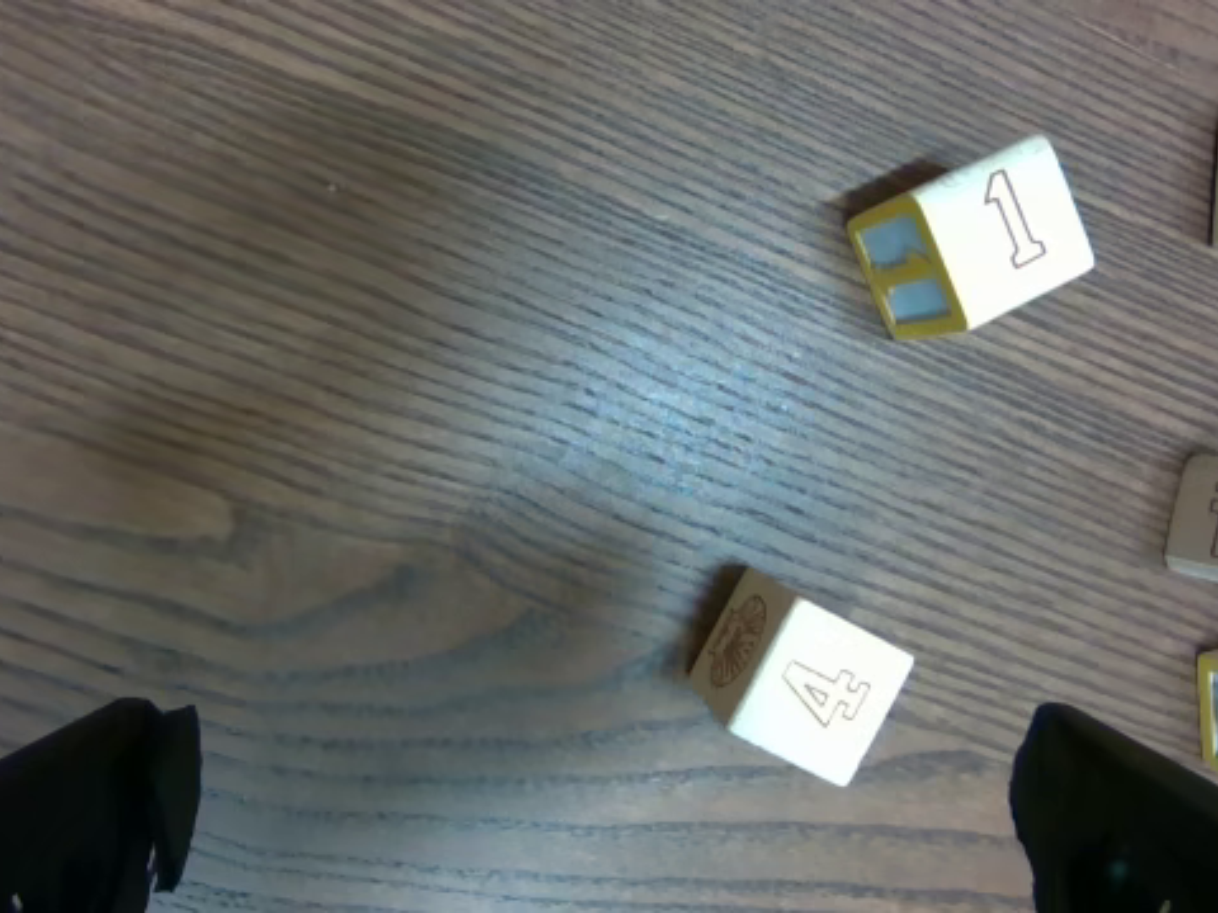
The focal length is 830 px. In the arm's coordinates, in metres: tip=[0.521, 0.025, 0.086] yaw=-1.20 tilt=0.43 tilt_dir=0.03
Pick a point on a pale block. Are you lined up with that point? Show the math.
Pale block: pixel (800, 675)
Spot straight below the gripper: (509, 592)
Gap right in the image ≈ 0.055 m
Gap up in the image ≈ -0.012 m
Image right, in the arm's axes = (cos(yaw), sin(yaw)) = (cos(-1.20), sin(-1.20)) = (0.362, -0.932)
Image up, in the arm's axes = (-sin(yaw), cos(yaw)) = (0.932, 0.362)
Move = gap right * image right + gap up * image up = 0.055 * (0.362, -0.932) + (-0.012) * (0.932, 0.362) = (0.009, -0.056) m
New position = tip + move = (0.521, 0.025) + (0.009, -0.056) = (0.530, -0.031) m
Distance to move = sqrt(0.009^2 + (-0.056)^2) = 0.057 m
Lined up (within 0.02 m)? 0.057 >= 0.02, so no
